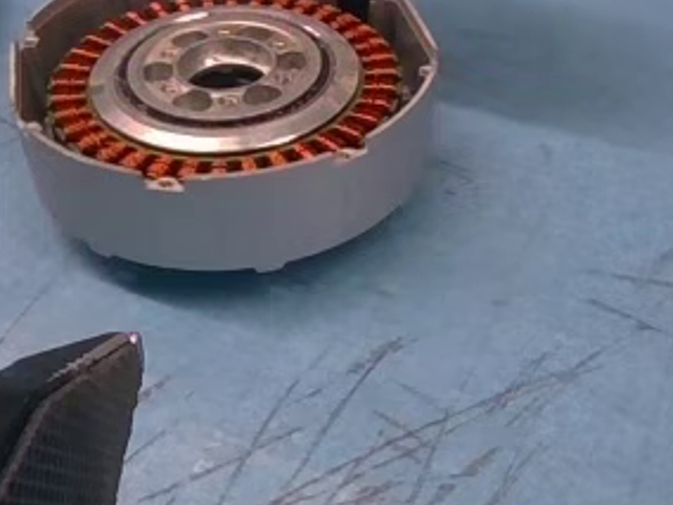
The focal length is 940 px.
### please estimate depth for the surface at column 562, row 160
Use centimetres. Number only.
23.7

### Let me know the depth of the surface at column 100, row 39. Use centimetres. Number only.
23.2

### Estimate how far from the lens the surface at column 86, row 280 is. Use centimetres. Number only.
20.8

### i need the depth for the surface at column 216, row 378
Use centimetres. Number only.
18.9

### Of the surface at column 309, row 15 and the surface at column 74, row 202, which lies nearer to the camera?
surface at column 74, row 202

